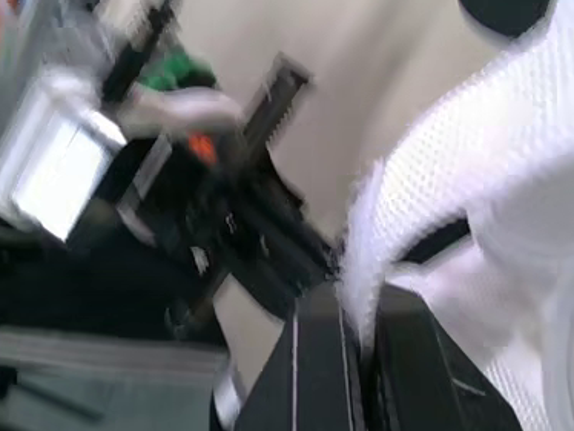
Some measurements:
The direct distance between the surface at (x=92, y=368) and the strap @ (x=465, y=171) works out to 0.825 meters.
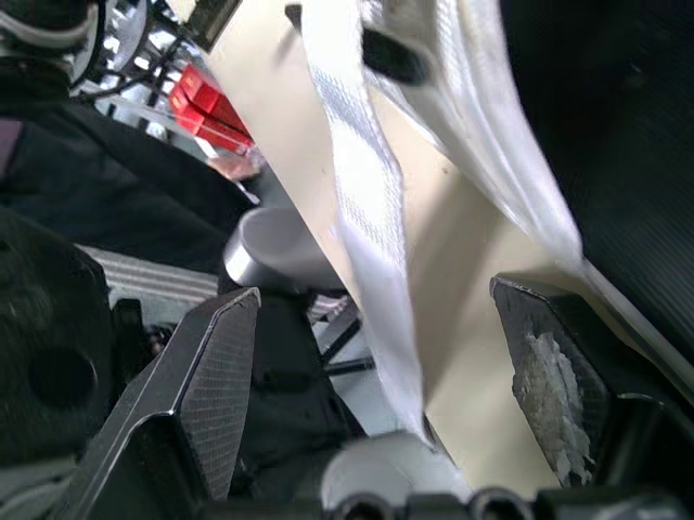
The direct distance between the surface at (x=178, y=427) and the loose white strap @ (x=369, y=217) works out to 0.055 meters.
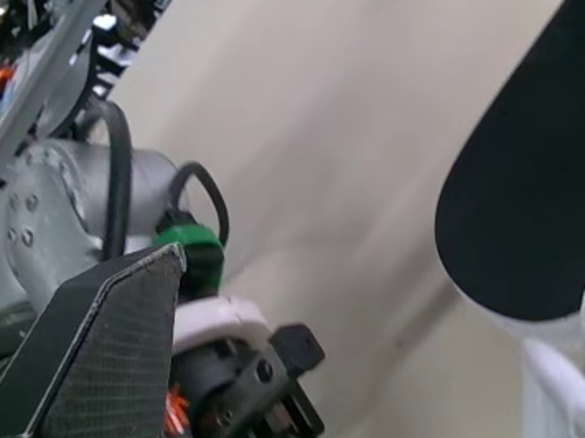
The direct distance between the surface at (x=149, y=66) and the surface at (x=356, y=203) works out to 0.387 meters.
